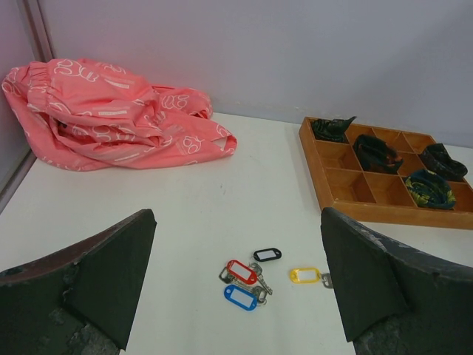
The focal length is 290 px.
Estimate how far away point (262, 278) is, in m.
0.43
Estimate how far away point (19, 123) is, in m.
0.53
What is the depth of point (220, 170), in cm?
56.8
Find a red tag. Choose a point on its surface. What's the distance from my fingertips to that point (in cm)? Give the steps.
Where the fingertips would meet: at (236, 214), depth ≈ 14.9 cm
Red tag: at (235, 268), depth ≈ 42.8 cm
Forward = object depth − fingertip depth = 42.8 − 14.9 = 27.9 cm
Right of the fingertips ≈ -0.6 cm
Down from the fingertips ≈ 11.6 cm
Straight-line distance = √(forward² + right² + down²) = √(27.9² + (-0.6)² + 11.6²) = 30.2 cm
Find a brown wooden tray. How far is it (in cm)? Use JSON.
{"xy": [368, 196], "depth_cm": 54.7}
